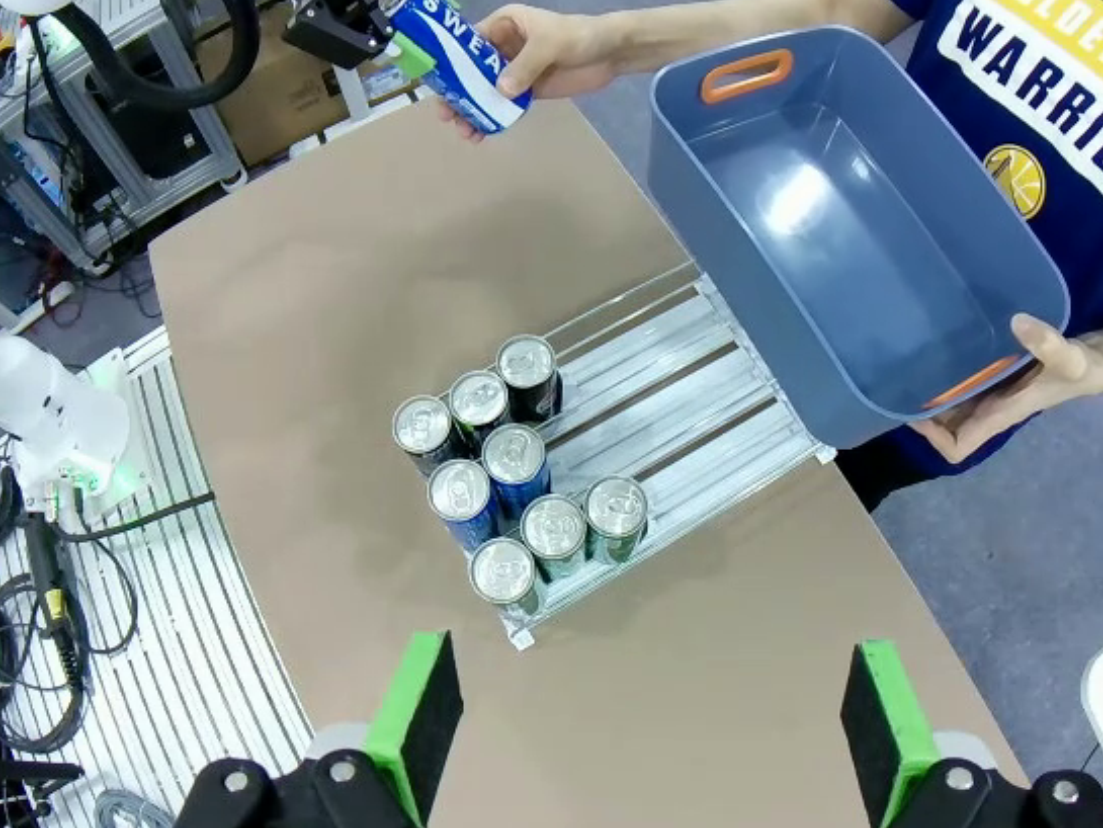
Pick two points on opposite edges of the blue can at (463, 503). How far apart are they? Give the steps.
Physical size ~ 4.6 cm
Edges: (442, 518), (489, 486)
Apparent size = sqrt((489 - 442)**2 + (518 - 486)**2) = 57 px
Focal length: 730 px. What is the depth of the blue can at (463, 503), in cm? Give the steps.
Distance from the camera = focal length * physical size / apparent size = 730 * 4.6 / 57 = 58.9 cm
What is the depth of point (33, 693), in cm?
71.4
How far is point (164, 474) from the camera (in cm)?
82.7
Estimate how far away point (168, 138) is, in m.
1.58
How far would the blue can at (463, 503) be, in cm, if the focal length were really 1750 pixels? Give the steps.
Distance from the camera = focal length * physical size / apparent size = 1750 * 4.6 / 57 = 141.2 cm
